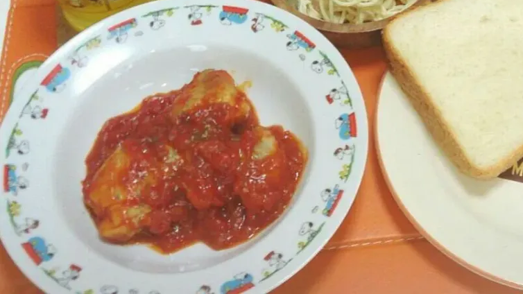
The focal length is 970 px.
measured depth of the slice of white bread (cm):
52.6
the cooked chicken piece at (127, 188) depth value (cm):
47.7
